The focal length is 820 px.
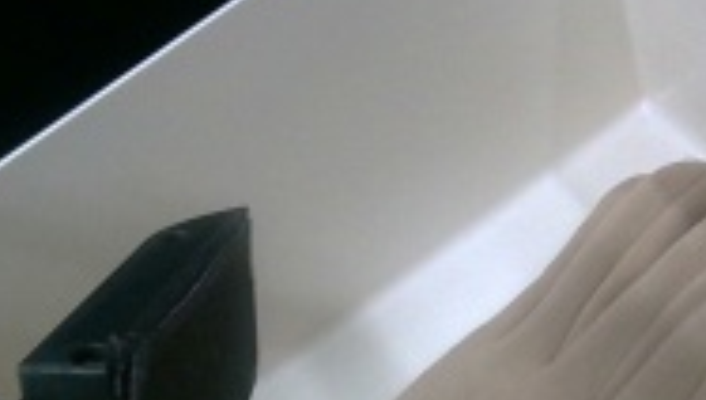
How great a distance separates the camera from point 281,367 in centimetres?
31.6

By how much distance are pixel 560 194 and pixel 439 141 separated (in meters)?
0.06

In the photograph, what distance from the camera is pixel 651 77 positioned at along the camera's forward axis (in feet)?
1.00

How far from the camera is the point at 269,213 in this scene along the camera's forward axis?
0.27 meters

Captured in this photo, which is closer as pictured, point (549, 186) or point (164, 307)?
point (164, 307)

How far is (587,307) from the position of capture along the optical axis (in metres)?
0.24

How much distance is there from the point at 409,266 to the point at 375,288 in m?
0.02

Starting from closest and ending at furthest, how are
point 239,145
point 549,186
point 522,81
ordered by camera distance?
point 239,145
point 522,81
point 549,186

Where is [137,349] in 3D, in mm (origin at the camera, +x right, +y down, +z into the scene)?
(-17, 12, 69)

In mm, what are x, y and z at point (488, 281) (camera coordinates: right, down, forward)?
(52, 31, 306)

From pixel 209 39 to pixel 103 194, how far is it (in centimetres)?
5.4

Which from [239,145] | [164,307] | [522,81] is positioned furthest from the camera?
[522,81]

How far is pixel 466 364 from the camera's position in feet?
0.84

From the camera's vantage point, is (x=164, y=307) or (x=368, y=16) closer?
(x=164, y=307)

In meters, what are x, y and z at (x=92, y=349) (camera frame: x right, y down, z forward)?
(-0.021, 0.012, 0.068)

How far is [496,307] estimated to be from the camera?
0.30m

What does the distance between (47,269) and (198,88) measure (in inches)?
2.76

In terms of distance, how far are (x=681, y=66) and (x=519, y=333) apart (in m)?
0.11

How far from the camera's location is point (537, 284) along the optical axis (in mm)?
264

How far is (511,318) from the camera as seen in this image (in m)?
0.26

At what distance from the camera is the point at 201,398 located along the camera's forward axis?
0.268 ft

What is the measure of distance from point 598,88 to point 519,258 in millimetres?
73
